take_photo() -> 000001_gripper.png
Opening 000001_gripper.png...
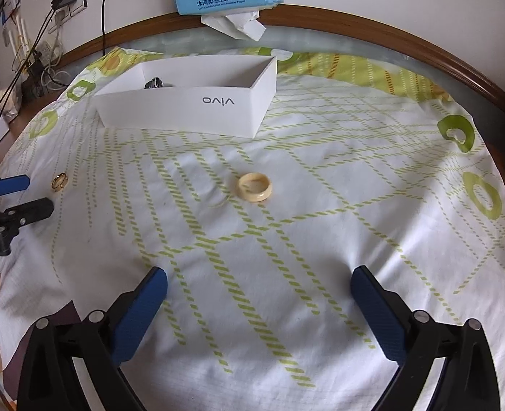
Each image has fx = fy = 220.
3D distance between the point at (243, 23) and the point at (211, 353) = 0.369 m
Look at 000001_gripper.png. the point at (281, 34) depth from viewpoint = 0.286 m
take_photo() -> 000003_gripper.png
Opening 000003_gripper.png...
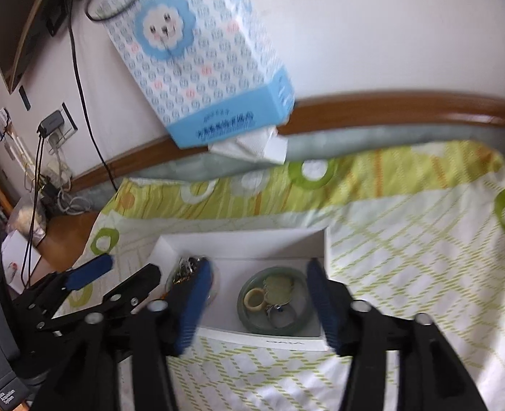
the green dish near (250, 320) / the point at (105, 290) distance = 0.238 m
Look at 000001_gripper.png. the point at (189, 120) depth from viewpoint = 0.178 m
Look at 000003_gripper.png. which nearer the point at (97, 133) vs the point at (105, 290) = The point at (105, 290)
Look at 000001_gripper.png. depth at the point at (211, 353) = 0.085 m
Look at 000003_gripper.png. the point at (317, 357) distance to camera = 0.139 m
